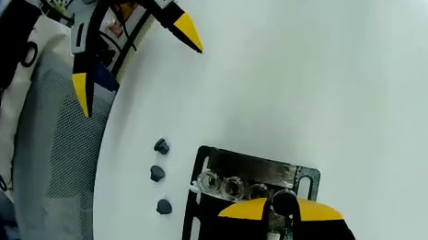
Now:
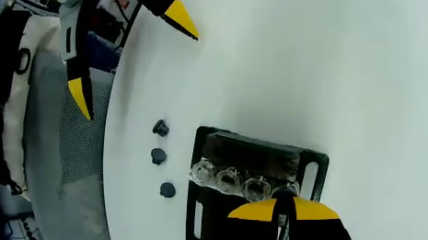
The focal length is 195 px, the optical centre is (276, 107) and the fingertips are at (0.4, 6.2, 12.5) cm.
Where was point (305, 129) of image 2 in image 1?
[296, 146]
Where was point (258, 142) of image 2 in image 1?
[257, 157]
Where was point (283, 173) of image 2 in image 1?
[283, 180]
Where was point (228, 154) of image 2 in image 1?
[232, 164]
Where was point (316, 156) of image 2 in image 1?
[308, 171]
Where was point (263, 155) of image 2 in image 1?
[264, 165]
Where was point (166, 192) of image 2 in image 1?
[163, 209]
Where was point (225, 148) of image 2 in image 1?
[227, 159]
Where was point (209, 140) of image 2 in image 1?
[212, 154]
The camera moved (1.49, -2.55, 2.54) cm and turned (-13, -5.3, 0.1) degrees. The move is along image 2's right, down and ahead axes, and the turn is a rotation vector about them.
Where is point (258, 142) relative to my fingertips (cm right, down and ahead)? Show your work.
Same point in image 1: (257, 157)
Lens distortion: small
With the camera's turn undone = (257, 157) rotated by (13, 5.3, -0.1) degrees = (276, 112)
Shift in y = 112 - 142 = -30 px
Pixels from centre = 112 - 107 = 5 px
Depth = (focal length · move down - pixels from centre · move ahead) / shift = (195 · (-2.55) - 5 · 2.54) / (-30) = (-497.25 - 12.7) / (-30) = -509.95 / (-30) = 17.0 cm
Right of the camera = (x - centre x) · depth / focal length = (258 - 276) · 17.0 / 195 = -1.6 cm
Down from the camera = (y - centre y) · depth / focal length = (142 - 107) · 17.0 / 195 = 3.1 cm
Offset = (right, down, depth) - fingertips = (-1.6, 3.1, 17.0) - (0.4, 6.2, 12.5) = (-2.0, -3.1, 4.5) cm
Between the fingers? no
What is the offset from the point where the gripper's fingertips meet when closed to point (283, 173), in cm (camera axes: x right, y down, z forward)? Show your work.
Same point in image 1: (283, 180)
Lens distortion: small
With the camera's turn undone = (283, 180) rotated by (13, 5.3, -0.1) degrees = (300, 133)
Shift in y = 133 - 173 = -40 px
Pixels from centre = 133 - 107 = 26 px
Depth = (focal length · move down - pixels from centre · move ahead) / shift = (195 · (-2.55) - 26 · 2.54) / (-40) = (-497.25 - 66.04) / (-40) = -563.29 / (-40) = 14.1 cm
Right of the camera ≈ 0.5 cm
Down from the camera ≈ 5.0 cm
Offset = (right, down, depth) - fingertips = (0.5, 5.0, 14.1) - (0.4, 6.2, 12.5) = (0.1, -1.2, 1.6) cm
Between the fingers? no
